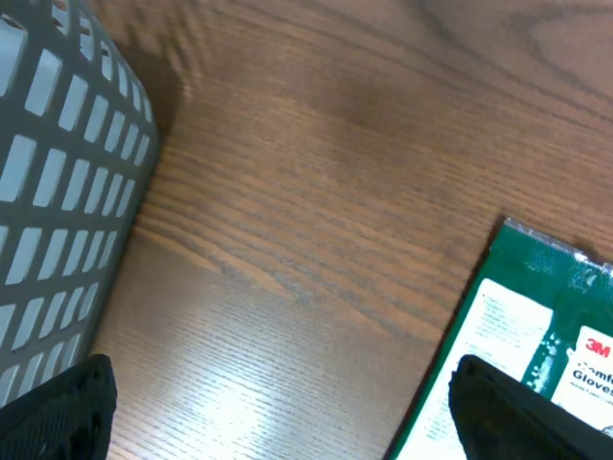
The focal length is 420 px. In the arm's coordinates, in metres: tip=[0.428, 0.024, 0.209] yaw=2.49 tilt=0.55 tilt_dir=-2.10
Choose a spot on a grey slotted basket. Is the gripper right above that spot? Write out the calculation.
Grey slotted basket: pixel (15, 141)
Going straight down, the gripper lands at: (299, 301)
Offset right in the picture ≈ -0.105 m
Offset up in the picture ≈ 0.071 m
Picture right, in the arm's axes = (cos(yaw), sin(yaw)) = (cos(2.49), sin(2.49)) = (-0.795, 0.606)
Picture up, in the arm's axes = (-sin(yaw), cos(yaw)) = (-0.606, -0.795)
Move = offset right × picture right + offset up × picture up = -0.105 × (-0.795, 0.606) + 0.071 × (-0.606, -0.795) = (0.040, -0.120) m
Goal = tip + move = (0.428, 0.024) + (0.040, -0.120) = (0.468, -0.096) m
Distance to move = √(0.040² + (-0.120)²) = 0.126 m
Lined up (within 0.02 m)? 0.126 ≥ 0.02, so no
